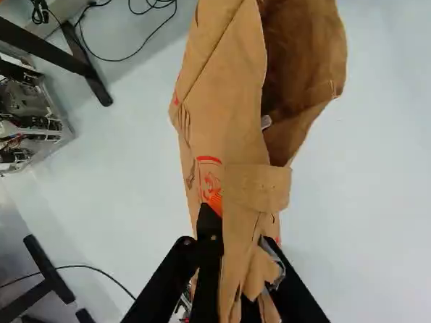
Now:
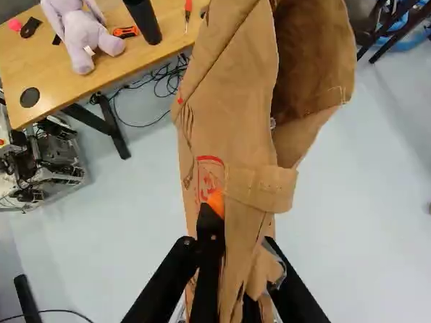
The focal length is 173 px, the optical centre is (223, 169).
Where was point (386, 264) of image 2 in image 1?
[417, 218]
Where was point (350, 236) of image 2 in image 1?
[381, 188]
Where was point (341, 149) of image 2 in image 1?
[386, 78]
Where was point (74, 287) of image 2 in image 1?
[84, 244]
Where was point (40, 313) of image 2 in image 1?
[57, 269]
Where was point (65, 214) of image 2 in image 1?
[56, 173]
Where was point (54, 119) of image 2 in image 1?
[13, 59]
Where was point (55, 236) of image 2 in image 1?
[52, 197]
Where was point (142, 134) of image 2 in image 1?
[122, 71]
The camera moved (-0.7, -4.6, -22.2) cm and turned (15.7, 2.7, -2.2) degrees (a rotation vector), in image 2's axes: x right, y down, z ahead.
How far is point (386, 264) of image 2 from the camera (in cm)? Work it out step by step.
Same point in image 1: (417, 218)
Lens distortion: too large to triangulate
Estimated depth ≈ 119.6 cm
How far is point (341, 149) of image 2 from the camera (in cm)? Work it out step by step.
Same point in image 1: (386, 78)
Lens distortion: too large to triangulate
Estimated depth ≈ 133.7 cm
